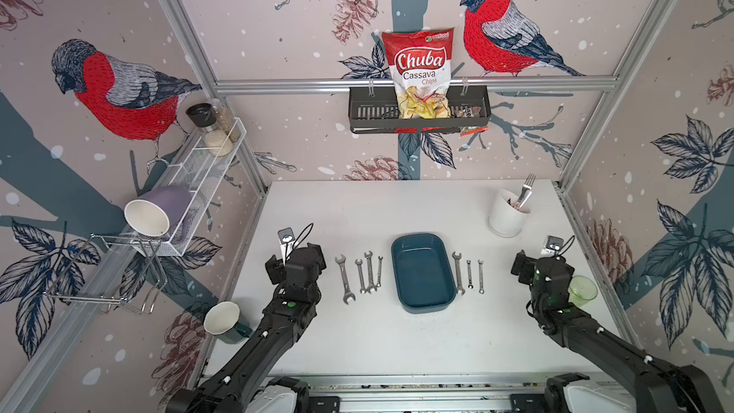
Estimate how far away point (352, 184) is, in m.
1.262
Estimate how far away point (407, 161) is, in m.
1.217
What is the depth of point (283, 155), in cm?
117.9
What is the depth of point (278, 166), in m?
1.217
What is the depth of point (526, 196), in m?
1.037
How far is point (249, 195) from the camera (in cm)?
121.9
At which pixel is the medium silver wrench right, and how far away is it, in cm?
(456, 256), 103.3 cm
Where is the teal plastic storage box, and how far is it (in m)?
(422, 265), 1.003 m
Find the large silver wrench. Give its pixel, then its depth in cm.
(349, 296), 94.0 cm
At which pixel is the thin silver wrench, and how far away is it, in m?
(380, 283), 0.972 m
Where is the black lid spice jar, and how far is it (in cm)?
(218, 144), 84.5 cm
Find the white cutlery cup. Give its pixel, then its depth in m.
(503, 222), 1.042 m
